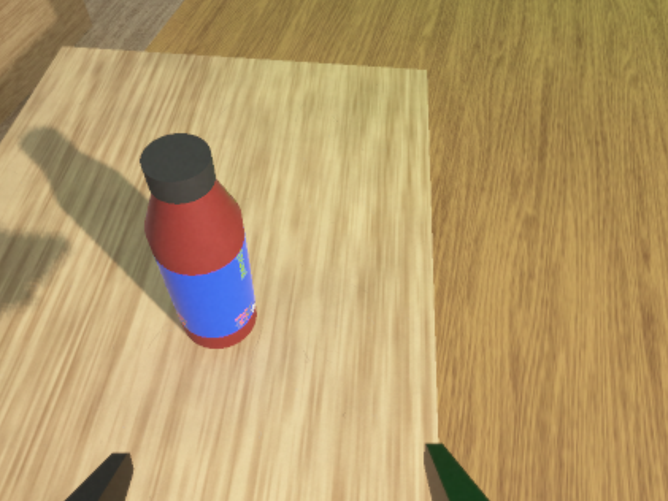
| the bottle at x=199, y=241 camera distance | 9.1 in |
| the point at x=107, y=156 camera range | 16.0 in |
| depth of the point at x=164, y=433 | 10.8 in |
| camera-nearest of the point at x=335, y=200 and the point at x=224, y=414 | The point at x=224, y=414 |
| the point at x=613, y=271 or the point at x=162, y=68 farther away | The point at x=162, y=68 |
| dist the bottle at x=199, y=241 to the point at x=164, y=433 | 4.7 in |
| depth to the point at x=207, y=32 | 20.5 in |
